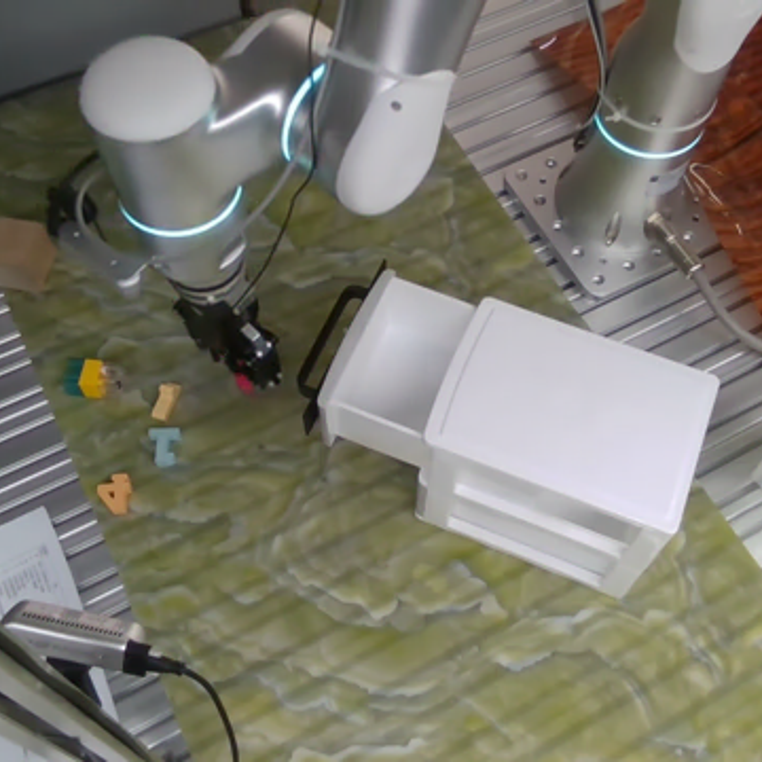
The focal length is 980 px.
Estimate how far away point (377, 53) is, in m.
0.681
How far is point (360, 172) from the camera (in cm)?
71.3
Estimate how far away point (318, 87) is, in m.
0.719
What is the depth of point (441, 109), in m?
0.726
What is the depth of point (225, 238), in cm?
81.6
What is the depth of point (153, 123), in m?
0.675
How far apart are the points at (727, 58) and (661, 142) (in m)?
0.116
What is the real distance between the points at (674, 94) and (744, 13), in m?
0.107
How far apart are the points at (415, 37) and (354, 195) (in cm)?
12.3
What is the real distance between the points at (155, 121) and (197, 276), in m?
0.188
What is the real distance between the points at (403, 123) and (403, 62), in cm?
4.4
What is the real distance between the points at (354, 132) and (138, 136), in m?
0.152
